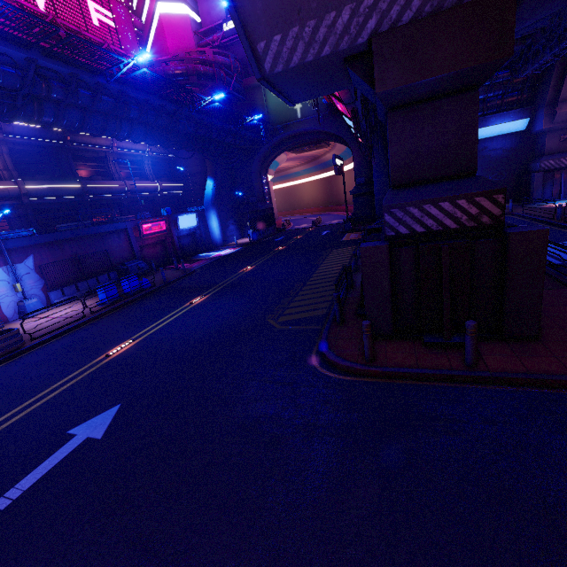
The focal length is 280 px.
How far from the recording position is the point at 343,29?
253 inches

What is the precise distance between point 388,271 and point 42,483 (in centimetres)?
878

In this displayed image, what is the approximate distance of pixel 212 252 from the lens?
109 ft

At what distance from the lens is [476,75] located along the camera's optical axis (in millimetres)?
6254

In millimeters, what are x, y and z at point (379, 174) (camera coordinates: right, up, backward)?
(10384, 11819, -30625)

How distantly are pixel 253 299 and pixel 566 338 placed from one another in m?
10.9

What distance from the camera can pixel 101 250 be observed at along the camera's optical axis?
22047 mm

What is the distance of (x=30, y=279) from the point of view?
59.2 ft

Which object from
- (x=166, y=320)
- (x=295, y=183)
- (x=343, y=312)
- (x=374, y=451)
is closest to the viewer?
(x=374, y=451)

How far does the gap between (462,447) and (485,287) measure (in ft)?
13.3

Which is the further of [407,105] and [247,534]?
[407,105]

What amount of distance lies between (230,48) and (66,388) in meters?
43.4

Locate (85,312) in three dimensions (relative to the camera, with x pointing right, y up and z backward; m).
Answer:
(-11.30, -1.64, -16.17)

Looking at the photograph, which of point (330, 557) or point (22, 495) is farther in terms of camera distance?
point (22, 495)

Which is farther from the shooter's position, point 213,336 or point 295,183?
point 295,183

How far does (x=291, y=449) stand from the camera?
527 cm

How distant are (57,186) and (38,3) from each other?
1458 cm

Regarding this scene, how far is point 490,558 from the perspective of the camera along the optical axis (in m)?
3.36

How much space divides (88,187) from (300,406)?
30312 mm

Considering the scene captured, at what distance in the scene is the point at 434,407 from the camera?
223 inches

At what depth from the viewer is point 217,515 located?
4.36m

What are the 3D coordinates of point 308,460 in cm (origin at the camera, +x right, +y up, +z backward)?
(45, -312, -500)

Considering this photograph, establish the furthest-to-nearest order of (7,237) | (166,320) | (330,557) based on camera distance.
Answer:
(7,237) > (166,320) > (330,557)
